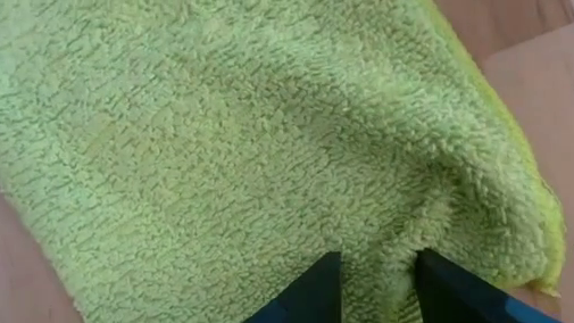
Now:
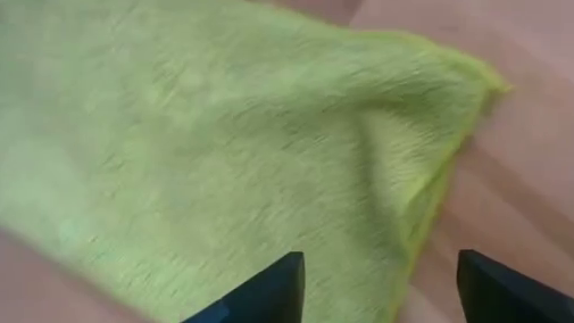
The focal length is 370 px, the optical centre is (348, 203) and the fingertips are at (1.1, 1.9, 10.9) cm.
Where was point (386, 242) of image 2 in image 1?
[377, 315]
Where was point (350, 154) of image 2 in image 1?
[389, 206]
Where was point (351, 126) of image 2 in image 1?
[414, 179]
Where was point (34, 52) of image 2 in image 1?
out of view
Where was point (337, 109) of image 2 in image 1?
[410, 154]
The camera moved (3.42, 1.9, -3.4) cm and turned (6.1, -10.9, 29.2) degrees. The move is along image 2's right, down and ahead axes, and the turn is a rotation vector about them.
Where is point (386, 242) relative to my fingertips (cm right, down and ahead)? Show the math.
Same point in image 1: (377, 315)
Lens distortion: small
Without the rotation = (377, 315) rotated by (-6.1, 10.9, -29.2) degrees = (516, 315)
Shift in x = 516 - 386 = 130 px
Pixels from centre = 516 - 348 = 168 px
Depth = (focal length × move right - pixels from centre × move ahead) / shift = (370 × 3.42 - 168 × (-3.4)) / 130 = (1265.4 - (-571.2)) / 130 = 1836.6 / 130 = 14.1 cm
Right of the camera = (x - centre x) × depth / focal length = (386 - 348) × 14.1 / 370 = 1.4 cm
Down from the camera = (y - centre y) × depth / focal length = (242 - 203) × 14.1 / 370 = 1.5 cm
From the fingertips = (right, down, depth) - fingertips = (1.4, 1.5, 14.1) - (1.1, 1.9, 10.9) = (0.3, -0.4, 3.2) cm
Is that point where the fingertips would close? no
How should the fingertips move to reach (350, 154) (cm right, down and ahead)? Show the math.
Same point in image 1: (389, 206)
Lens distortion: small
Without the rotation = (389, 206) rotated by (-6.1, 10.9, -29.2) degrees = (466, 205)
Shift in x = 466 - 350 = 116 px
Pixels from centre = 466 - 348 = 118 px
Depth = (focal length × move right - pixels from centre × move ahead) / shift = (370 × 3.42 - 118 × (-3.4)) / 116 = (1265.4 - (-401.2)) / 116 = 1666.6 / 116 = 14.4 cm
Right of the camera = (x - centre x) × depth / focal length = (350 - 348) × 14.4 / 370 = 0.1 cm
Down from the camera = (y - centre y) × depth / focal length = (154 - 203) × 14.4 / 370 = -1.9 cm
From the fingertips = (right, down, depth) - fingertips = (0.1, -1.9, 14.4) - (1.1, 1.9, 10.9) = (-1.0, -3.8, 3.5) cm
Is that point where the fingertips would close? no
